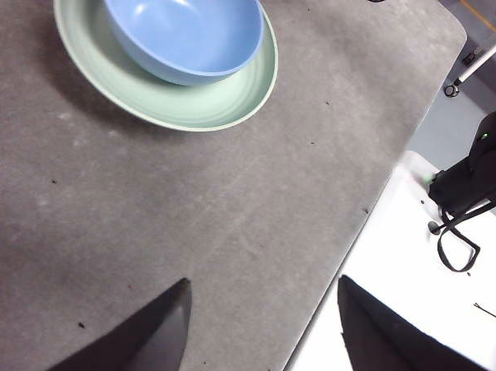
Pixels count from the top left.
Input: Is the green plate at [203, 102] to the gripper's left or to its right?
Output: left
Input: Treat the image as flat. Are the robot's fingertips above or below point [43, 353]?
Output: above
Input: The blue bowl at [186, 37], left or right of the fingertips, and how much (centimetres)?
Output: left: 9
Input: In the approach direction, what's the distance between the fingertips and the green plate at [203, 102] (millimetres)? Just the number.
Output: 321
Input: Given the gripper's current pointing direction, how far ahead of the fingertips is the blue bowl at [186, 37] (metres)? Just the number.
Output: 0.36
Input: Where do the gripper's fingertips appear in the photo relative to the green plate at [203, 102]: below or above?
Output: below
